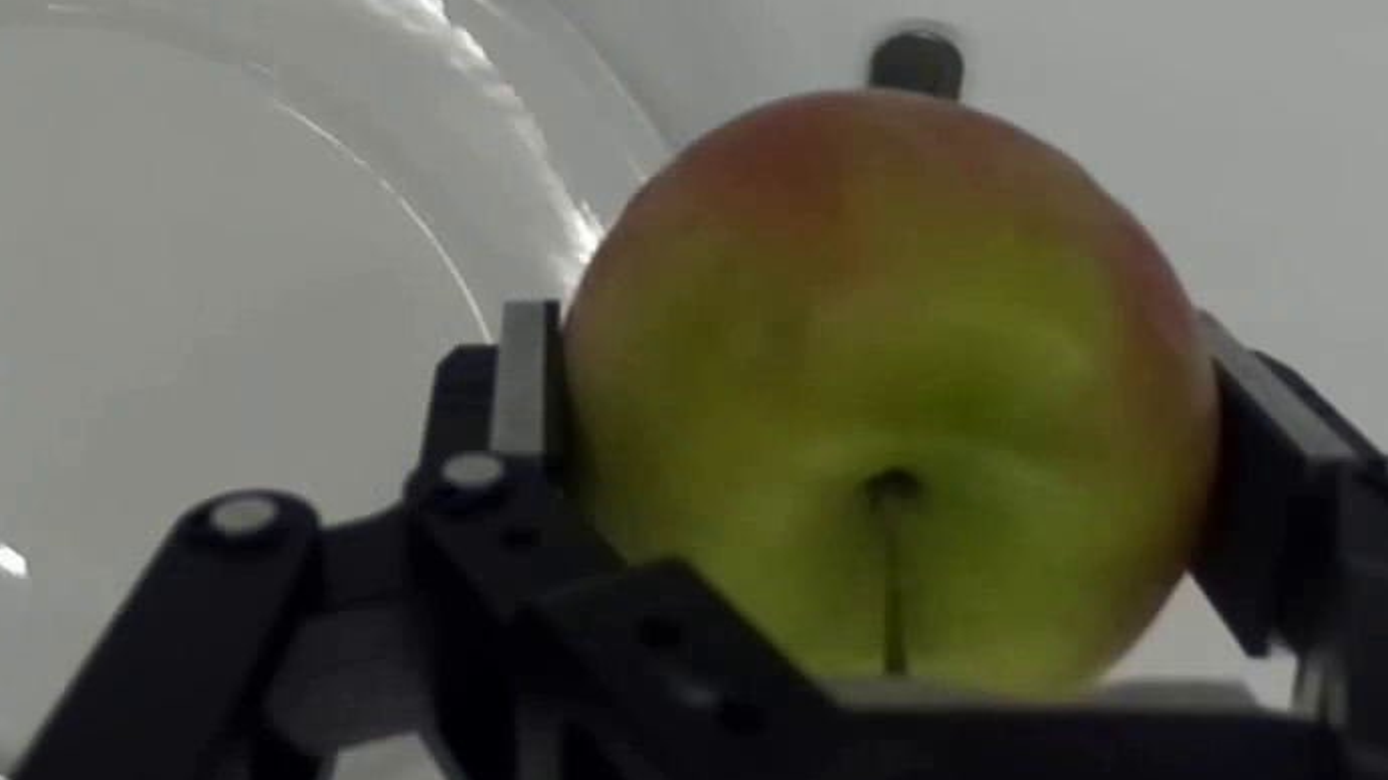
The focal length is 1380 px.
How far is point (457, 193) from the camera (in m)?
0.243
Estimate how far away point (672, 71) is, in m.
0.247
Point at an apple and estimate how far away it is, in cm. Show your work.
Pixel: (886, 356)
Endpoints: (623, 213), (1182, 571)
Apparent size = √((1182 − 623)² + (571 − 213)²) = 664 px
Actual size ≈ 6.7 cm
Depth = focal length × actual size ÷ apparent size = 1380 × 6.7 ÷ 664 = 13.9 cm
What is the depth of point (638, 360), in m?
0.139
